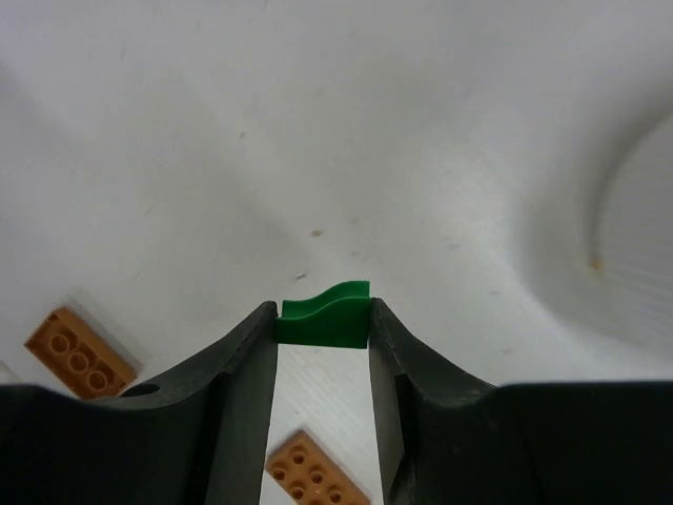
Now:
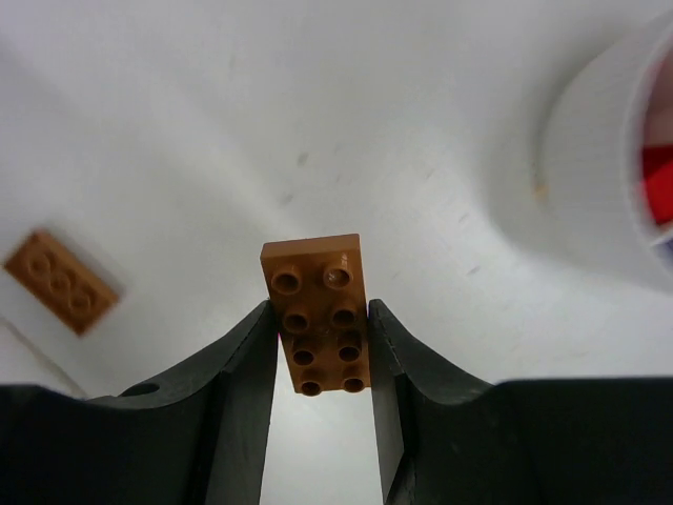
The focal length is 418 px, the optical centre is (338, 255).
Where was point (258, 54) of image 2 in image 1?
[267, 123]
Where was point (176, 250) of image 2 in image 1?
[190, 328]
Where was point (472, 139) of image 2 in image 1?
[505, 204]
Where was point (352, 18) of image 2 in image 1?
[367, 79]
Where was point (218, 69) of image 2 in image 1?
[226, 142]
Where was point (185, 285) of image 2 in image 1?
hidden
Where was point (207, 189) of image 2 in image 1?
[219, 266]
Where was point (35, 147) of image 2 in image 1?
[54, 227]
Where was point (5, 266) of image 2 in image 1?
[28, 345]
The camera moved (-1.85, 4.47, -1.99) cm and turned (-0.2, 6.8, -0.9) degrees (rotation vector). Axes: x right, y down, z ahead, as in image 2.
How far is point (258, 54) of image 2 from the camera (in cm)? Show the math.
Match in image 1: (267, 123)
Lens distortion: small
Corrected for the turn = (267, 123) rotated by (0.2, -6.8, 0.9) degrees = (217, 116)
Disparity in y = 116 − 54 = 62 px
Pixels from centre = 116 − 255 = -139 px
Depth = (focal length × move down − pixels from centre × move ahead) / disparity = (418 × 4.47 − (-139) × (-1.99)) / 62 = (1868.46 − 276.61) / 62 = 1591.85 / 62 = 25.7 cm
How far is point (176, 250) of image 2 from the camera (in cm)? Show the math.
Match in image 1: (190, 328)
Lens distortion: small
Corrected for the turn = (190, 328) rotated by (0.2, -6.8, 0.9) degrees = (130, 327)
Disparity in y = 327 − 250 = 77 px
Pixels from centre = 327 − 255 = 72 px
Depth = (focal length × move down − pixels from centre × move ahead) / disparity = (418 × 4.47 − 72 × (-1.99)) / 77 = (1868.46 − (-143.28)) / 77 = 2011.74 / 77 = 26.1 cm
